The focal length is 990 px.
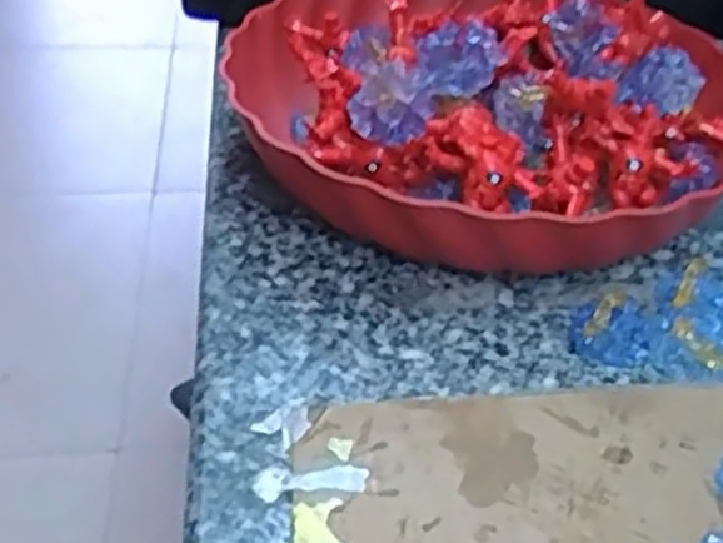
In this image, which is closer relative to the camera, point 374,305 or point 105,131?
point 374,305

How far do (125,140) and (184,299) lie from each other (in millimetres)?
672

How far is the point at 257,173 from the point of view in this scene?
17.81 inches

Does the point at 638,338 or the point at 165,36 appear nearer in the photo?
the point at 638,338

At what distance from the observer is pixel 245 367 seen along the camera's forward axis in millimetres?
360

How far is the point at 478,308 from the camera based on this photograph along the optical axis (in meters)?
0.39

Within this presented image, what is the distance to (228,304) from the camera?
0.39 meters

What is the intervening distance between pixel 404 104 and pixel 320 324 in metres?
0.09

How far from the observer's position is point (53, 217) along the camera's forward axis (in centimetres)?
178.5

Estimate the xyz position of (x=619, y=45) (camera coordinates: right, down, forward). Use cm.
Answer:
(11.6, -10.1, 43.4)

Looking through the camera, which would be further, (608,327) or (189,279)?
(189,279)

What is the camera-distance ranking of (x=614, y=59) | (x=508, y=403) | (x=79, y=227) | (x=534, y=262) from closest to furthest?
(x=508, y=403), (x=534, y=262), (x=614, y=59), (x=79, y=227)

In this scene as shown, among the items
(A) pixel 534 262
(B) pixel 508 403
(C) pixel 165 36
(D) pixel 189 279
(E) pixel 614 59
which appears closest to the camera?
(B) pixel 508 403

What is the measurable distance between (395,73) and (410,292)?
0.09 m

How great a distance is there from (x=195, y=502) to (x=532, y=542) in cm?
10.3

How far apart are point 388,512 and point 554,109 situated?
0.18 metres

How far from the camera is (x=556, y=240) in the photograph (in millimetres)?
364

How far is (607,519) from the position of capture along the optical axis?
0.989ft

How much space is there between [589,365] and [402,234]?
8.5cm

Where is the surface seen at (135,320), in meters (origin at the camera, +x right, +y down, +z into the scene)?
(-0.356, 0.077, 1.595)

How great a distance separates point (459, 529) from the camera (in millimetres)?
299

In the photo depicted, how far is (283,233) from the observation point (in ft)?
1.39

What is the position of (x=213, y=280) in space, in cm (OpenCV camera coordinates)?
(-5.9, 0.3, 39.7)
